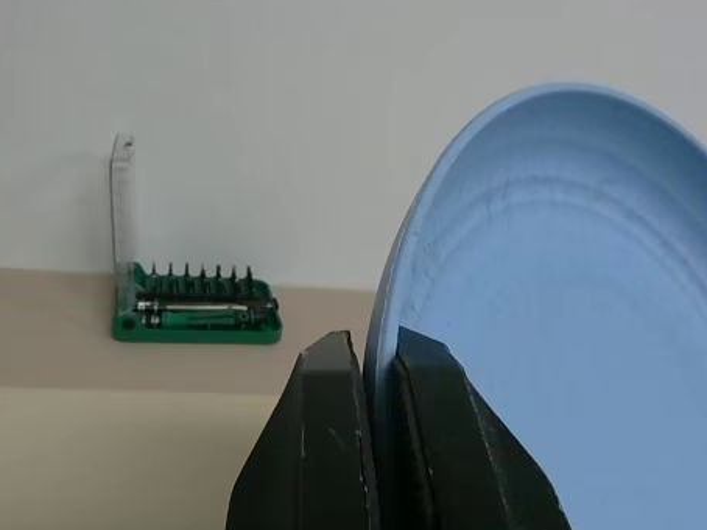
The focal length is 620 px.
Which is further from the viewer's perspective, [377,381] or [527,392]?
[527,392]

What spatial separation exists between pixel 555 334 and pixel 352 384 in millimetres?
91

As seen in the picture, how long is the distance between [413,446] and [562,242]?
10.8 centimetres

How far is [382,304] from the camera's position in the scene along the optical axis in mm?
91

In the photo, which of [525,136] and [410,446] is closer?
[410,446]

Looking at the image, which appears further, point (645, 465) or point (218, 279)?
point (218, 279)

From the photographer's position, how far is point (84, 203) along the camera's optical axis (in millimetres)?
595

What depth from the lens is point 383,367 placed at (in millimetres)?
83

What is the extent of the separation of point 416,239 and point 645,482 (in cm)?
10.2

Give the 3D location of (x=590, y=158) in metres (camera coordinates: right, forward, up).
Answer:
(0.063, 0.171, 0.028)

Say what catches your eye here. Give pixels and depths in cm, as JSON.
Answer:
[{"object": "green bit holder", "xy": [196, 317], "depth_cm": 56.0}]

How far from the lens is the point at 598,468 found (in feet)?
0.489

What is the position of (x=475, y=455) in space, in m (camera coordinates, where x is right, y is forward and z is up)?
(0.013, 0.068, -0.021)

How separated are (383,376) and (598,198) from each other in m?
0.115

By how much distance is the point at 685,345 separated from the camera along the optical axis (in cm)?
18.7

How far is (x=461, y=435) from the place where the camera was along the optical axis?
0.070m

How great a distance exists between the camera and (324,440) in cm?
6.8

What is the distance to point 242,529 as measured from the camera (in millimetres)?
61
